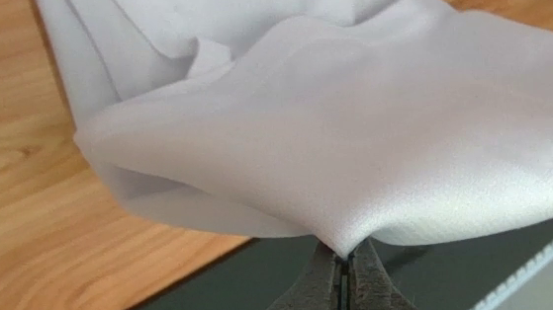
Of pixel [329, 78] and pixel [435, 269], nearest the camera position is pixel [329, 78].
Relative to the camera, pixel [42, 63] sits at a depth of 26.8 centimetres.
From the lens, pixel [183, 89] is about 28.8 centimetres away.
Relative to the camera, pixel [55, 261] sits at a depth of 27.7 centimetres.
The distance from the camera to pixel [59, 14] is 27.0 centimetres.
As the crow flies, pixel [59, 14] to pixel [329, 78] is 12.0 centimetres.
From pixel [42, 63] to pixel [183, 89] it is 5.7 centimetres.
